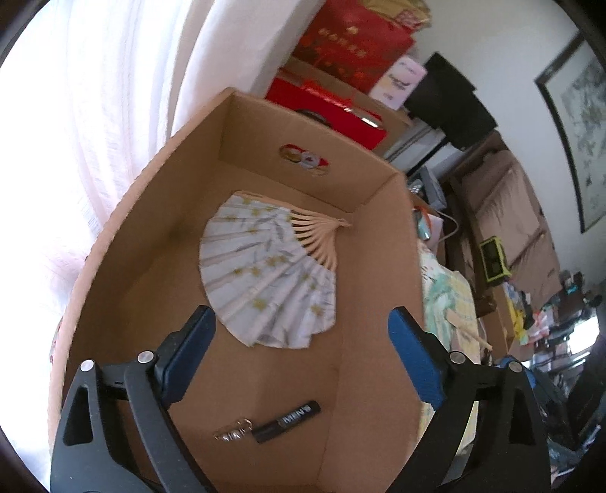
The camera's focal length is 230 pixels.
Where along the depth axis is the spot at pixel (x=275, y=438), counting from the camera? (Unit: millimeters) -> 168 millimeters
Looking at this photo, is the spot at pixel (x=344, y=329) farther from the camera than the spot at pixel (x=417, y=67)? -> no
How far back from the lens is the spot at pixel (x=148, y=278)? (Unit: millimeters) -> 173 millimeters
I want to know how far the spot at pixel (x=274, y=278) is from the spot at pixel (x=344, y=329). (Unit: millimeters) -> 102 millimeters
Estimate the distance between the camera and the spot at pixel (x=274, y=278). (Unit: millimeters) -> 237 millimeters
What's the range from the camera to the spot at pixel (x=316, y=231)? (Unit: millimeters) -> 289 millimeters
